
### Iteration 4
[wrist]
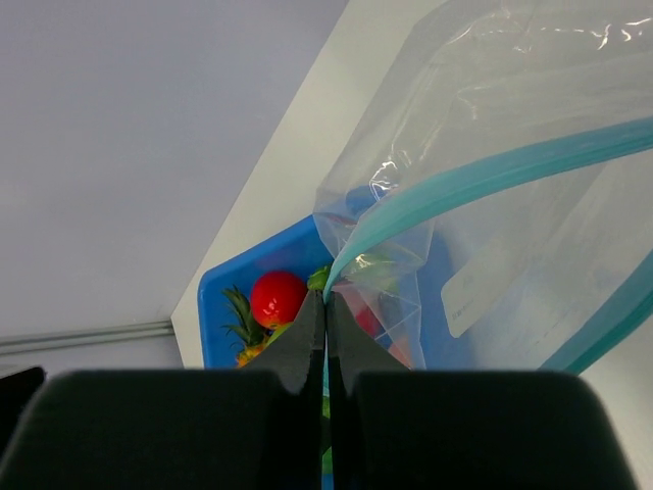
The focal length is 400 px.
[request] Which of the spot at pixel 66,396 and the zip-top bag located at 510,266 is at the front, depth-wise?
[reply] The spot at pixel 66,396

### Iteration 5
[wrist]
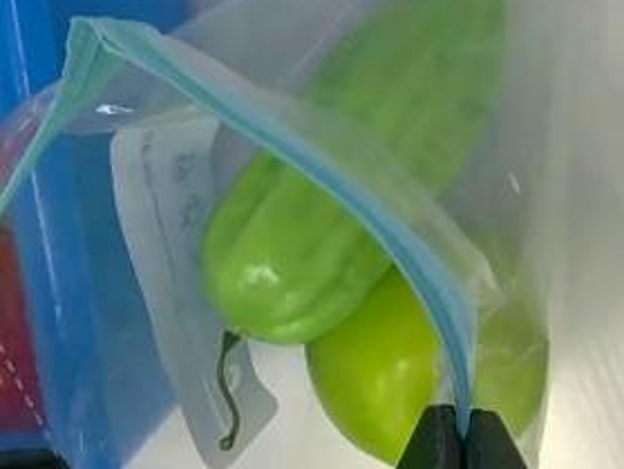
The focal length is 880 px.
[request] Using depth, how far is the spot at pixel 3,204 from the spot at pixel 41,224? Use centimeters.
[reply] 2 cm

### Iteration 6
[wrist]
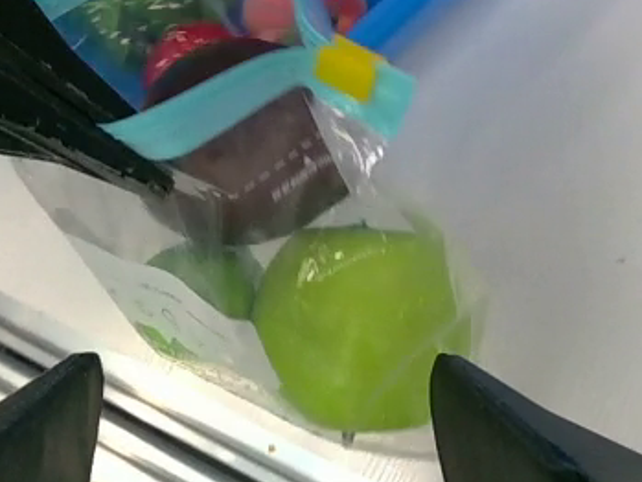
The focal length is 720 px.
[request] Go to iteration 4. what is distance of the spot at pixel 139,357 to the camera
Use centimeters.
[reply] 95 cm

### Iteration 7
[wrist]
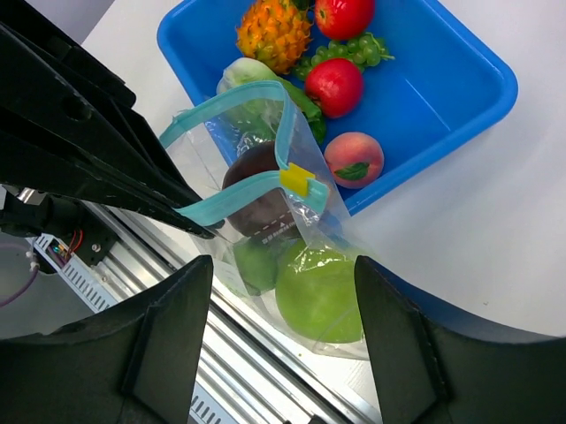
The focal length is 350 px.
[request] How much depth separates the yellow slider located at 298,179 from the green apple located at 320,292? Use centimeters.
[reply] 4 cm
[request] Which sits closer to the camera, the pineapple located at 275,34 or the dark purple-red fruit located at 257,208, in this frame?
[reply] The dark purple-red fruit
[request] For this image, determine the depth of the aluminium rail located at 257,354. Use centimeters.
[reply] 48 cm
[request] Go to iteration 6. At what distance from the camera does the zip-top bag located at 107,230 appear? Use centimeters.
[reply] 20 cm
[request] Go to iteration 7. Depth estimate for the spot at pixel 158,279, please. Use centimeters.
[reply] 55 cm
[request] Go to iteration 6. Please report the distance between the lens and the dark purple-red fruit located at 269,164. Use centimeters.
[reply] 18 cm
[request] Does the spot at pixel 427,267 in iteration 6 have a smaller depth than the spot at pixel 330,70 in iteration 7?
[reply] Yes
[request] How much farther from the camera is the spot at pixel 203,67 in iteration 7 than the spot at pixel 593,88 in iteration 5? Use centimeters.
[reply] 25 cm
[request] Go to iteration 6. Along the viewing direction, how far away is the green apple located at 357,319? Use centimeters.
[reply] 21 cm
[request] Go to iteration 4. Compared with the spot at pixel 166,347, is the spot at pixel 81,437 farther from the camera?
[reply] No
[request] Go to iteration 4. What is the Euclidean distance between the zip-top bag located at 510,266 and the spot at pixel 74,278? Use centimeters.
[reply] 76 cm
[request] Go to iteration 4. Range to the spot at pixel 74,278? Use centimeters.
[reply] 76 cm
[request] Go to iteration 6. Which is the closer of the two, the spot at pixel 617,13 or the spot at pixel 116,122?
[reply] The spot at pixel 116,122
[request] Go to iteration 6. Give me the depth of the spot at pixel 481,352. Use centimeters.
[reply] 45 cm
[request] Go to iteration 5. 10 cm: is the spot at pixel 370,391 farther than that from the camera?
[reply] Yes
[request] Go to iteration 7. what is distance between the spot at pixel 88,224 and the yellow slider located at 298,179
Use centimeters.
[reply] 56 cm
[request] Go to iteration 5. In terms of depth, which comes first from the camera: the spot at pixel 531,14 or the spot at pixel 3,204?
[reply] The spot at pixel 3,204
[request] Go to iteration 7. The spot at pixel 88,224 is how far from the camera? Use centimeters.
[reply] 59 cm
